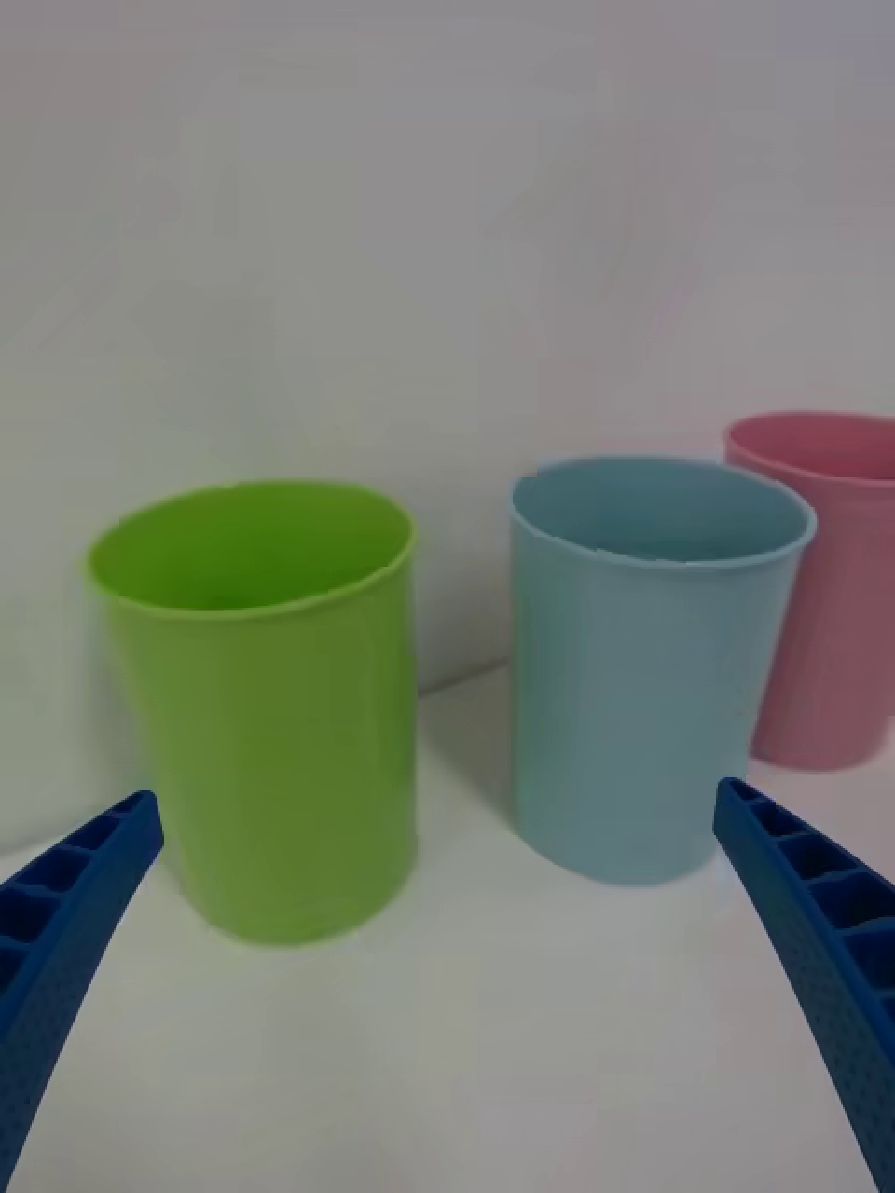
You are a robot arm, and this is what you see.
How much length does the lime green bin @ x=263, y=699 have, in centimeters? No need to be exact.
26 cm
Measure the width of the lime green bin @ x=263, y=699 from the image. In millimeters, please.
148 mm
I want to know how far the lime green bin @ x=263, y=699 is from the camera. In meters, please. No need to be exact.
0.33 m
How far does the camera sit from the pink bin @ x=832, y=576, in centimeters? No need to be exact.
46 cm
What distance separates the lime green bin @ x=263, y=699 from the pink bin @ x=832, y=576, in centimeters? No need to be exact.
35 cm
